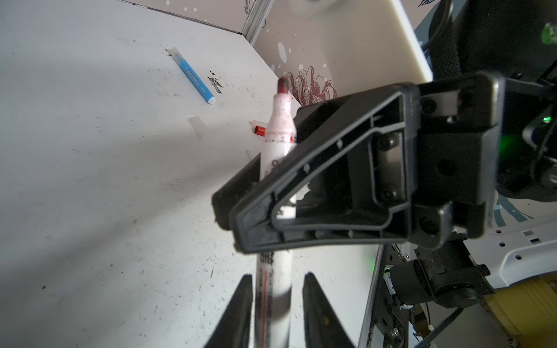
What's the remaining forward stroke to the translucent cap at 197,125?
26.4 centimeters along the approach axis.
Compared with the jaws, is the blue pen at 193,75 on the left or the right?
Going by the photo, left.
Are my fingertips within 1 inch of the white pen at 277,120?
No
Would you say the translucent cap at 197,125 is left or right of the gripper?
Left, as far as I can tell.
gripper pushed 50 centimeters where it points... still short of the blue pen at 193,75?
No
